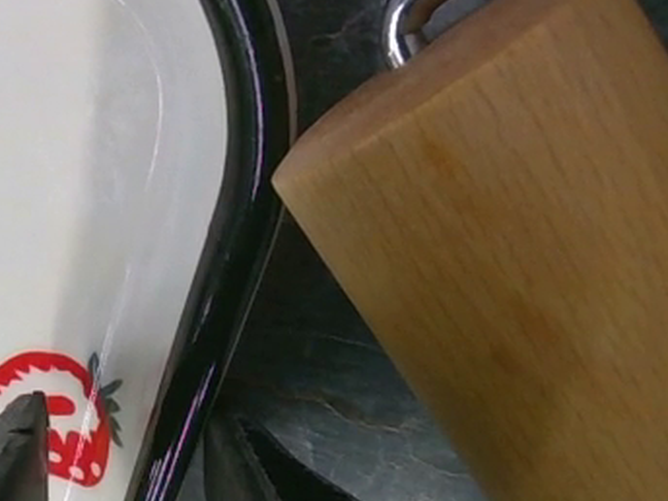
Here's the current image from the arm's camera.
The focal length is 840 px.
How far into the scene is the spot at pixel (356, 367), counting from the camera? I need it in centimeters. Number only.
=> 13.9
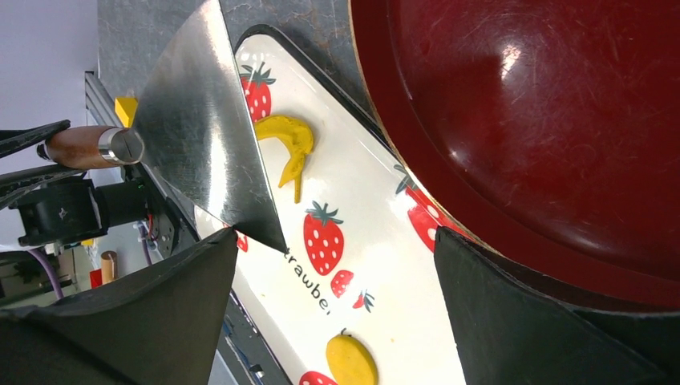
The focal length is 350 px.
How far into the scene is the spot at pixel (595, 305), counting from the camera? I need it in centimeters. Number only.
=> 6.5
